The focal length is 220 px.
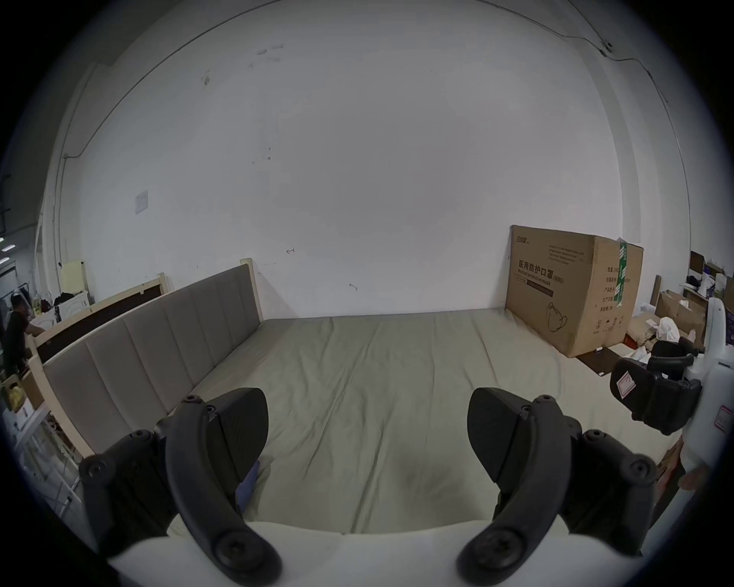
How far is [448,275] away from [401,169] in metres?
0.617

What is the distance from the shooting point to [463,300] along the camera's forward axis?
117.6 centimetres

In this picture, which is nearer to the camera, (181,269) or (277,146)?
(277,146)

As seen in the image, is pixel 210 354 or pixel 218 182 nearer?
pixel 210 354

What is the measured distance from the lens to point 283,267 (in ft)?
3.804

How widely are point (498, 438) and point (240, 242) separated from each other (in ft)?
4.503

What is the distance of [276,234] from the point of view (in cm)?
110.6

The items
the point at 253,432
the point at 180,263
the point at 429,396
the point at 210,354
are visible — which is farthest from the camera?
the point at 180,263

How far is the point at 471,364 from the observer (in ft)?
2.292

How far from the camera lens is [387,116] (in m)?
0.884

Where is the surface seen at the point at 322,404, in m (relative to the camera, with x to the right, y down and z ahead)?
(-0.131, 0.320, 0.573)

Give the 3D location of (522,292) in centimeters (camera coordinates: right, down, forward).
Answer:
(84.0, -1.3, 98.4)

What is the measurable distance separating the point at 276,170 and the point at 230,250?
21.44 inches

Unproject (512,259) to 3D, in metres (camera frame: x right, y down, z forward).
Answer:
(0.841, -0.202, 1.075)

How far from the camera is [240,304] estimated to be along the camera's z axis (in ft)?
3.261

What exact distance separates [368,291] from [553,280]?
93.4cm

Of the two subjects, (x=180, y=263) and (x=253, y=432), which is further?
(x=180, y=263)

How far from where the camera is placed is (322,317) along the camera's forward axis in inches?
48.80

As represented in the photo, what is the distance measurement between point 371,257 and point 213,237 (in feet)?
3.257

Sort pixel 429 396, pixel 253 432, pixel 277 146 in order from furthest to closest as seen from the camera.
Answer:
pixel 277 146 > pixel 429 396 > pixel 253 432

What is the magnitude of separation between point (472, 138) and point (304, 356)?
137.1cm

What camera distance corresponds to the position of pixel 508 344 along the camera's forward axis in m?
0.779

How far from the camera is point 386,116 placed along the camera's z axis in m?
0.884
